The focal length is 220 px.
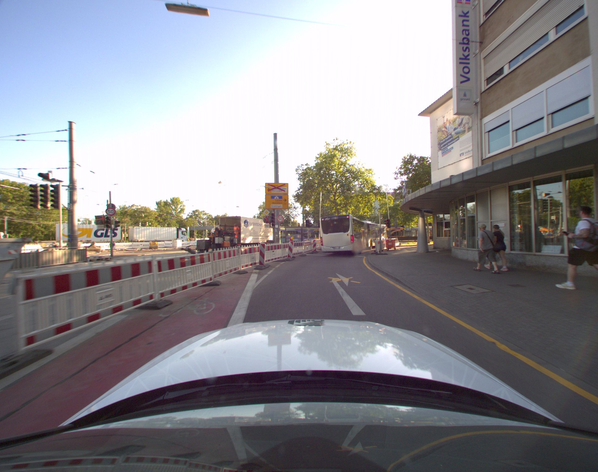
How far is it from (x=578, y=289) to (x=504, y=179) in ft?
13.4

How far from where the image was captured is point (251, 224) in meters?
22.8

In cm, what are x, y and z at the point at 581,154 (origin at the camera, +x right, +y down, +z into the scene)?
(668, -189, 538)

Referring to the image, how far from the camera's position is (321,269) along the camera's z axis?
33.6 ft

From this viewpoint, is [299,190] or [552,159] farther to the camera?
[299,190]

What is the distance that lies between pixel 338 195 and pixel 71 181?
26212 mm

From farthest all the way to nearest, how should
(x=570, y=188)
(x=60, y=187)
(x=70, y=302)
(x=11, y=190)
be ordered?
(x=11, y=190), (x=60, y=187), (x=570, y=188), (x=70, y=302)

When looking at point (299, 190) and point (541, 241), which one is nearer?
point (541, 241)

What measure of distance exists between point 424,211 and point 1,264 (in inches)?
835

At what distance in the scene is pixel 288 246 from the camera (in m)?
14.5

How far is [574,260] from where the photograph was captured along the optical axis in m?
5.10

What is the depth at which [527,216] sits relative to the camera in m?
7.84

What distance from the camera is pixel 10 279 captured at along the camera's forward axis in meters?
8.07

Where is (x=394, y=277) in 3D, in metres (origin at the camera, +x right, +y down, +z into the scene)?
(3.20, 1.47, 7.84)

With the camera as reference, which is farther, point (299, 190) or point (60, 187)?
point (299, 190)

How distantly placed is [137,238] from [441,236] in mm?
46696

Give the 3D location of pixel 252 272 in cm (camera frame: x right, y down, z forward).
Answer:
(-213, 155, 939)

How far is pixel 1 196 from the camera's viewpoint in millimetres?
56936

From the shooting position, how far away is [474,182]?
8.10m

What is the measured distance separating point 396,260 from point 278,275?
278 inches

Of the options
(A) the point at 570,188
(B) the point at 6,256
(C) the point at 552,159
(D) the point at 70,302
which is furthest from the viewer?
(B) the point at 6,256

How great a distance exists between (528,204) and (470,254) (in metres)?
3.03

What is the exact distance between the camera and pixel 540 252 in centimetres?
717
